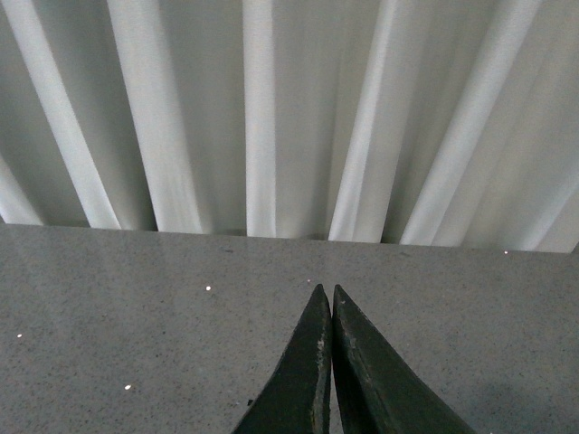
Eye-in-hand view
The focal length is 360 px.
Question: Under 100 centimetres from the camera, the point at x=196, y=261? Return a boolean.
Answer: true

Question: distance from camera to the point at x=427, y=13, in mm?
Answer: 391 millimetres

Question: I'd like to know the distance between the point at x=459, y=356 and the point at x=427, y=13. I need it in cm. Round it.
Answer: 39 centimetres

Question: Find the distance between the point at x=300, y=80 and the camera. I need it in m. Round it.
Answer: 0.45 metres

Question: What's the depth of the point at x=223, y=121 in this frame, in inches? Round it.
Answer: 21 inches

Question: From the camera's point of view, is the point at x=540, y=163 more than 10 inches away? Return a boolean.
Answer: true

